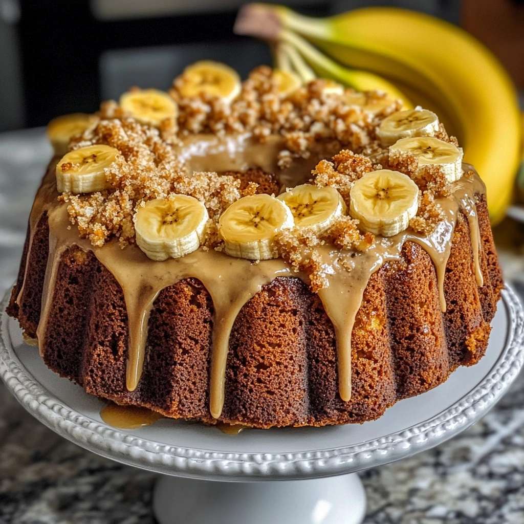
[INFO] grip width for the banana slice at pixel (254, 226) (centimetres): 3.1
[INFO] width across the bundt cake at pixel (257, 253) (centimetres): 20.3
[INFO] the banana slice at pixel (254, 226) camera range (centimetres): 46.3
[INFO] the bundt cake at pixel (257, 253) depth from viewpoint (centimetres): 45.8
